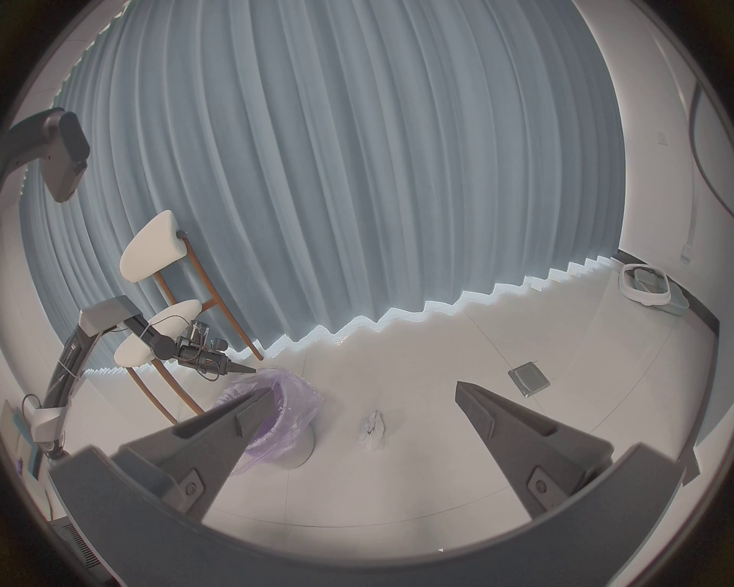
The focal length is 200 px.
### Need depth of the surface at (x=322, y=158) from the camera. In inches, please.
Approximately 25.3 in.

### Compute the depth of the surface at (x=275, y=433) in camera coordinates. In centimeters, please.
Approximately 35.6 cm.

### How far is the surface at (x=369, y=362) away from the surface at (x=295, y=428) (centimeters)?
Approximately 43.4 cm.

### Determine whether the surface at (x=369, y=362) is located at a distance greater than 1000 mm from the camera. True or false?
False.

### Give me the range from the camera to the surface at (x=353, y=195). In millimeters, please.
Approximately 688 mm.

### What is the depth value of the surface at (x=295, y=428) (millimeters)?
Approximately 397 mm.

